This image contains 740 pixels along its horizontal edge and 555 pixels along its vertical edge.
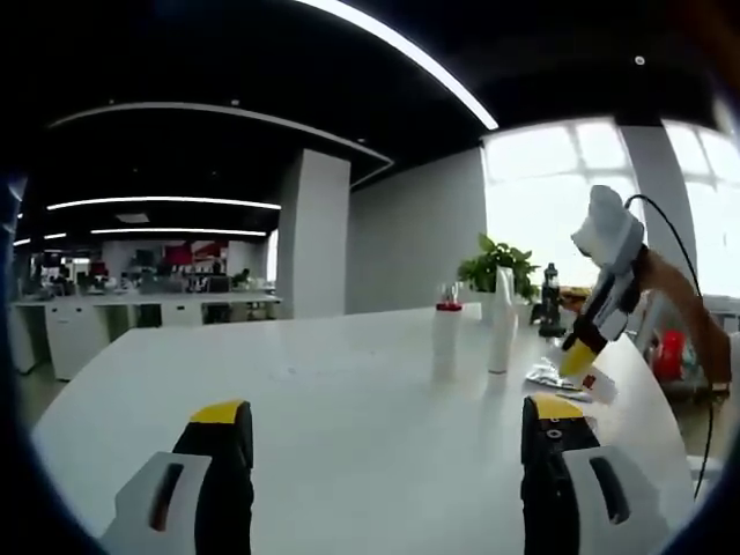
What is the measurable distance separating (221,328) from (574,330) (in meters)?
0.929

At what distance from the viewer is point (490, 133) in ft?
7.084

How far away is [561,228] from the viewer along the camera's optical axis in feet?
5.858

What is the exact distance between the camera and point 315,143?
2577 millimetres

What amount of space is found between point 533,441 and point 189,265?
17.259 ft

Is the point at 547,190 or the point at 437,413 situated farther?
the point at 547,190

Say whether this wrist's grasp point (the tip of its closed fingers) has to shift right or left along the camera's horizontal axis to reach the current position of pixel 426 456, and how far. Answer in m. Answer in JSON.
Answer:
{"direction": "right", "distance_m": 0.045}

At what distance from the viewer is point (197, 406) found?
0.232 metres

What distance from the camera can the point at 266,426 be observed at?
231 millimetres

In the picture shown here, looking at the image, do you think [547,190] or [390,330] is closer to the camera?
[390,330]

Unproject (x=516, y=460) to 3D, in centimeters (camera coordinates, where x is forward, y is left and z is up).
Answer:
(16.8, -12.9, -16.2)

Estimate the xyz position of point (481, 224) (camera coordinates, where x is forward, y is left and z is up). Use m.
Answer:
(2.369, -1.043, 0.711)

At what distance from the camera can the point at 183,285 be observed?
3.060m

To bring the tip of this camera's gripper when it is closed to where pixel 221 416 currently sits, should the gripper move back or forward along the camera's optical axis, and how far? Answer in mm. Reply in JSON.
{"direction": "back", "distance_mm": 46}

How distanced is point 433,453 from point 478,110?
251.1cm

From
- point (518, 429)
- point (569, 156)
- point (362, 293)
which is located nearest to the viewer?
point (518, 429)

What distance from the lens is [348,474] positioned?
170mm

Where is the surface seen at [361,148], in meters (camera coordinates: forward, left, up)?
(2.710, 0.271, 1.818)

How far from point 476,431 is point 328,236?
2.867 m

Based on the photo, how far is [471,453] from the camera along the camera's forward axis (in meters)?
0.194

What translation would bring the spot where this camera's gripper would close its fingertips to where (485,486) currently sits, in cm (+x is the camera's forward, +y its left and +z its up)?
(2.0, -8.9, -11.2)

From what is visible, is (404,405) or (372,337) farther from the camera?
(372,337)

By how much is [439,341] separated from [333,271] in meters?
2.657

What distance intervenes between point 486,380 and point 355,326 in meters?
0.593

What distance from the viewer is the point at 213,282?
301.6cm

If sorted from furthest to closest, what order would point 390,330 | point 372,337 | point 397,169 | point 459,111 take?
point 397,169 → point 459,111 → point 390,330 → point 372,337

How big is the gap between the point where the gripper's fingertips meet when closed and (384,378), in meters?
0.301
